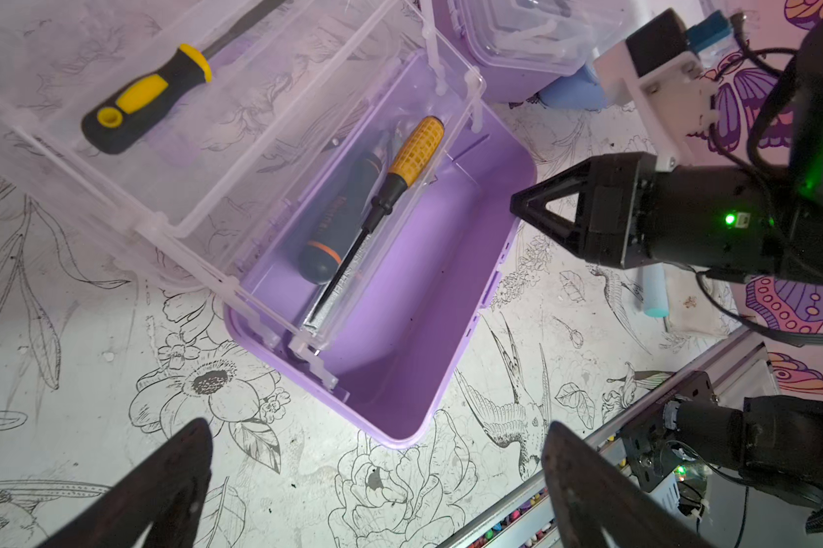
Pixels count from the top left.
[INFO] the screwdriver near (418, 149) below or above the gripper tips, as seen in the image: above
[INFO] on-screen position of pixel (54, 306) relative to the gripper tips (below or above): above
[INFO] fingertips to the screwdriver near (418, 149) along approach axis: 20.1 centimetres
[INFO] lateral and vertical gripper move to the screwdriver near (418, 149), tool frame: 3.0 centimetres to the right; 3.8 centimetres up
